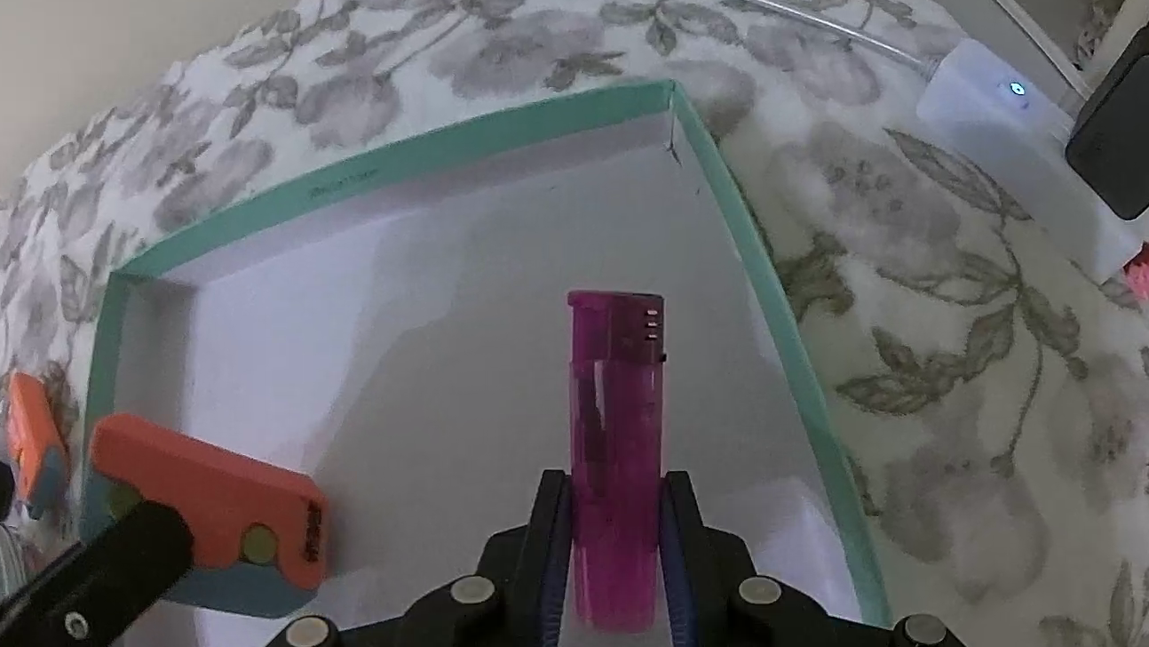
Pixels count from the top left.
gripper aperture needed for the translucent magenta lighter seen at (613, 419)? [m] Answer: Something like 0.019 metres.
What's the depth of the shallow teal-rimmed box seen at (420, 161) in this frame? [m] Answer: It's roughly 0.167 metres from the lens.
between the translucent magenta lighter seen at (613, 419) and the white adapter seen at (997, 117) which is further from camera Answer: The white adapter is further away.
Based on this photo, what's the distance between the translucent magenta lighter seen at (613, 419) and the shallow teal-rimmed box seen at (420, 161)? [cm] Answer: I get 11.3 centimetres.
